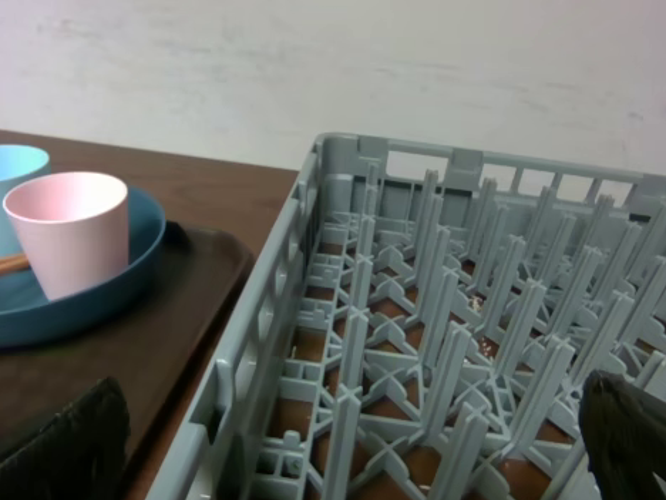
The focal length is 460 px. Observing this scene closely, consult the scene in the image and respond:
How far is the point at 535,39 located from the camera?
49.6cm

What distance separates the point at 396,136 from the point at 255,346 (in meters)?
0.406

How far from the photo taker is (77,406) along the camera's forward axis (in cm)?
8.0

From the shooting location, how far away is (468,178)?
45.0 cm

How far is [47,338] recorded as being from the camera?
12.08 inches

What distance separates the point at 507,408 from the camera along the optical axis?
291 millimetres

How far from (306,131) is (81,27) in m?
0.297

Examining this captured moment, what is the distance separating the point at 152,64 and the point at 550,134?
1.610ft

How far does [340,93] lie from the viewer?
55.5 centimetres

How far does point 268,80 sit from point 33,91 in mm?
320

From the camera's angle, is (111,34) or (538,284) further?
(111,34)

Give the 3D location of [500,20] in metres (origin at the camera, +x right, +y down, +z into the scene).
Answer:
(0.182, -0.249, 0.492)

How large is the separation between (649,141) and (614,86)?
84mm

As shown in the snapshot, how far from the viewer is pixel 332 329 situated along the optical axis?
0.341 meters

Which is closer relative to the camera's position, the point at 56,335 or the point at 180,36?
the point at 56,335

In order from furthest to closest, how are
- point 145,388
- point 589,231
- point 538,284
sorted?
point 589,231 → point 145,388 → point 538,284

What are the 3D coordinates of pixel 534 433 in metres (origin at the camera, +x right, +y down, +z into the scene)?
(0.115, 0.105, 0.260)

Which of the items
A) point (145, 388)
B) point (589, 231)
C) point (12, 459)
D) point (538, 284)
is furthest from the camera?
point (589, 231)

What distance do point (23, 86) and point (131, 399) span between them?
52.5 centimetres

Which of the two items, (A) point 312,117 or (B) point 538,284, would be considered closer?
(B) point 538,284

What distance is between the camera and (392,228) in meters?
0.462

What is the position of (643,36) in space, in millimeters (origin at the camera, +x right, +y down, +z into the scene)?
(333, -228, 479)

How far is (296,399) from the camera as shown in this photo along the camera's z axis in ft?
0.965
